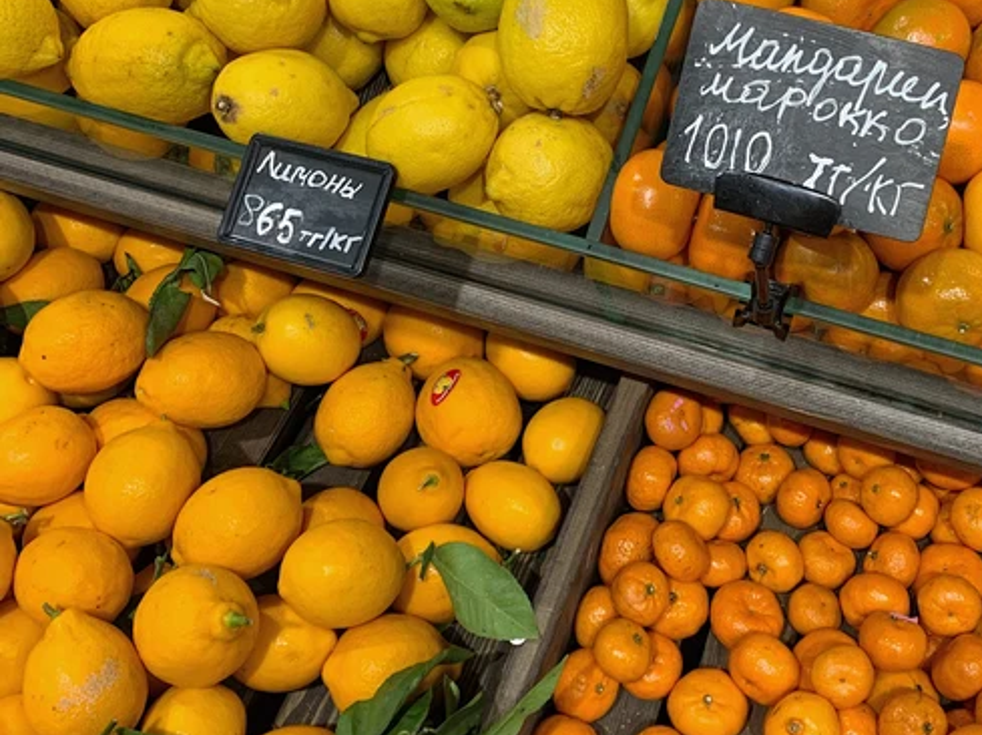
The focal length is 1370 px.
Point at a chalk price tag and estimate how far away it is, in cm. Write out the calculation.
Position in the image: (814, 111)
Endpoints: (681, 79), (942, 143)
Size in the image = sqrt((942 - 681)**2 + (143 - 79)**2) = 269 px
Actual size ~ 14.2 cm
Distance from the camera = focal length * actual size / size in the image = 1370 * 14.2 / 269 = 72.3 cm
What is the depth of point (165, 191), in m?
0.887
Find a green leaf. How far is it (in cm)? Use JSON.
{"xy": [497, 729], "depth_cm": 78.8}
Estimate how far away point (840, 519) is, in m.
0.954
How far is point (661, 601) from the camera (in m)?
0.908
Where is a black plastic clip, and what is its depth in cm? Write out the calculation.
Position in the image: (768, 239)
Endpoints: (772, 332), (774, 181)
Size in the image = sqrt((774 - 772)**2 + (332 - 181)**2) = 151 px
Actual size ~ 7.6 cm
Distance from the camera = focal length * actual size / size in the image = 1370 * 7.6 / 151 = 69.0 cm
